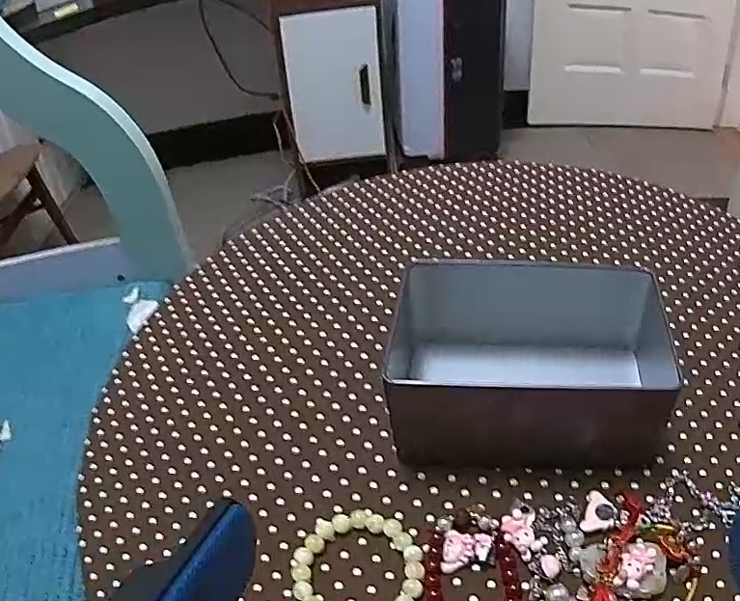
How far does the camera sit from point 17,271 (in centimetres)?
92.7

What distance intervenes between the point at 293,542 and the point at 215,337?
179 mm

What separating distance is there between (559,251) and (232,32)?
2040mm

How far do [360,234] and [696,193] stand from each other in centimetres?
174.1

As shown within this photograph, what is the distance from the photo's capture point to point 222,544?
98 mm

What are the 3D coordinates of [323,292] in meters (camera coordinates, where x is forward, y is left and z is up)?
(0.444, 0.035, 0.006)

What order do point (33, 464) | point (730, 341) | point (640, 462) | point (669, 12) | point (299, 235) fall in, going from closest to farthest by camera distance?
1. point (640, 462)
2. point (730, 341)
3. point (299, 235)
4. point (33, 464)
5. point (669, 12)

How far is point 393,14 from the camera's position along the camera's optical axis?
165.6 centimetres

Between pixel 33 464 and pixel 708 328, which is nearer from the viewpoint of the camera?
pixel 708 328

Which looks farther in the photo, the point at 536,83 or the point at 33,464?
the point at 536,83

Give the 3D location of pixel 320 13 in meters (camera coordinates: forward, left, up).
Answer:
(1.483, 0.163, 0.774)

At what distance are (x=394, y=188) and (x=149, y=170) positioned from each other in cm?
45.0

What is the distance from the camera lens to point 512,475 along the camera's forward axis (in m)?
0.305

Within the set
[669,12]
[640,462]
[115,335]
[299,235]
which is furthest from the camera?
[669,12]

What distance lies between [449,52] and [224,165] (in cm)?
102.8

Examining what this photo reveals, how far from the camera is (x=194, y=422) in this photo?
363 mm

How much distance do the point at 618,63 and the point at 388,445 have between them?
2194 millimetres

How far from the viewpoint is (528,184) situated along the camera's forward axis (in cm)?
53.2

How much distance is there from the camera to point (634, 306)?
1.087 feet

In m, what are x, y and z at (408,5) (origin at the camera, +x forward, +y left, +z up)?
(1.605, -0.079, 0.873)

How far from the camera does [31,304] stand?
3.132ft

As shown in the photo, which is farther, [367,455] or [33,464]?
[33,464]

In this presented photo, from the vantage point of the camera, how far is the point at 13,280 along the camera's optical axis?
3.085 feet
